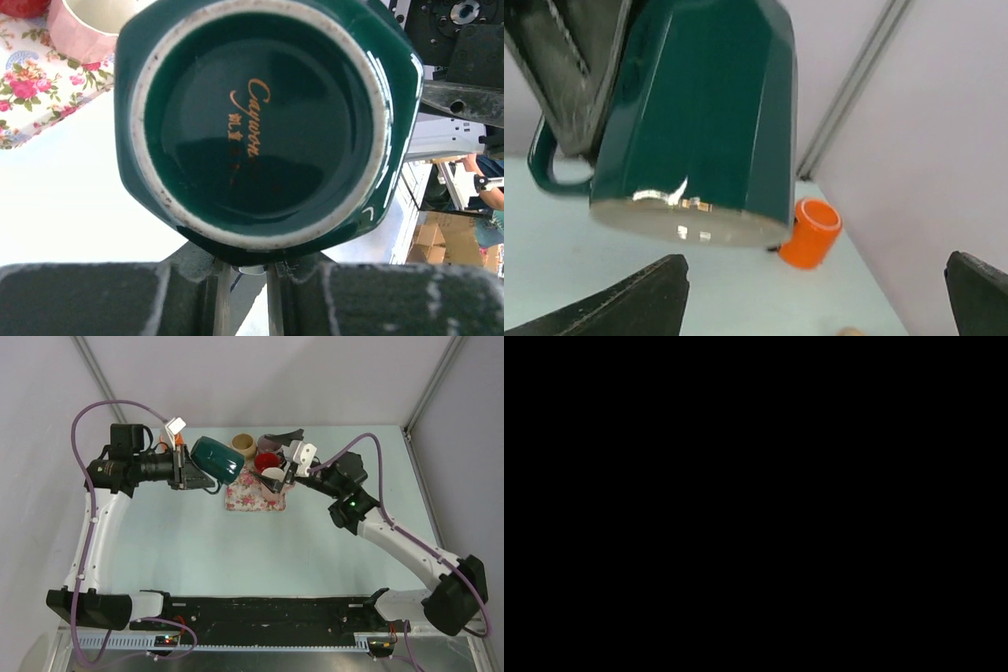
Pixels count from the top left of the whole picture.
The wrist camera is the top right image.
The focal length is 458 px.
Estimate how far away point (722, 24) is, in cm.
17.4
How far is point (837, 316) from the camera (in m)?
0.689
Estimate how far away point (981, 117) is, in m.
0.652
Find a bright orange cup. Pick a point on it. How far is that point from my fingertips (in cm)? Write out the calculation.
Where the fingertips would meet: pixel (815, 263), depth ≈ 14.9 cm
Bright orange cup: pixel (811, 235), depth ≈ 69.0 cm
Forward = object depth - fingertip depth = 69.0 - 14.9 = 54.1 cm
Right of the fingertips ≈ -1.1 cm
Down from the fingertips ≈ 1.9 cm
Distance = sqrt(forward^2 + right^2 + down^2) = sqrt(54.1^2 + (-1.1)^2 + 1.9^2) = 54.1 cm
